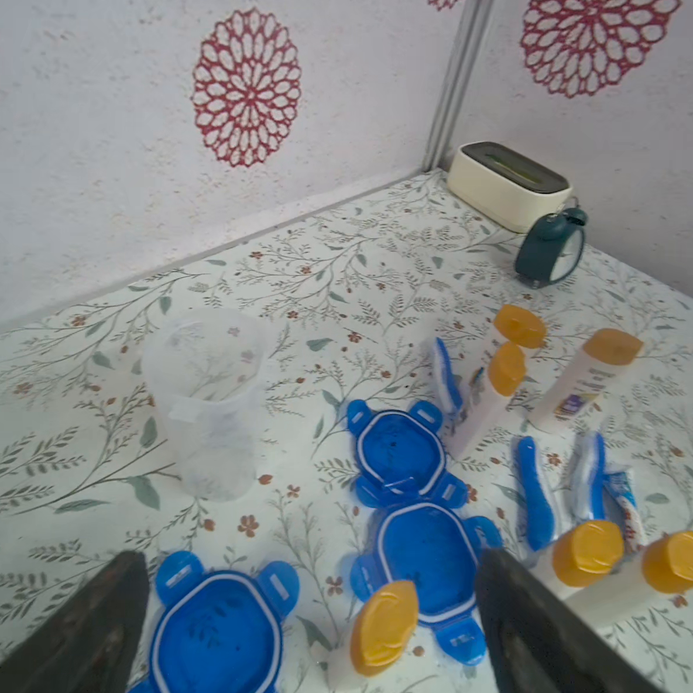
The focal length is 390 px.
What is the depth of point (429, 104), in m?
0.770
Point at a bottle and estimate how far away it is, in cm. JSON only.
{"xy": [675, 564], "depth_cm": 20.1}
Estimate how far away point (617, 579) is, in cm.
22.8
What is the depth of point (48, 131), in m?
0.371
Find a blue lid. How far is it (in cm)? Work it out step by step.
Location: (215, 654)
Opposite edges: (159, 623), (282, 646)
Apparent span = √((282 - 159)² + (646 - 623)²) = 125 px
Real span ≈ 8.6 cm
Distance = focal length × real span / apparent span = 390 × 8.6 / 125 = 26.8 cm
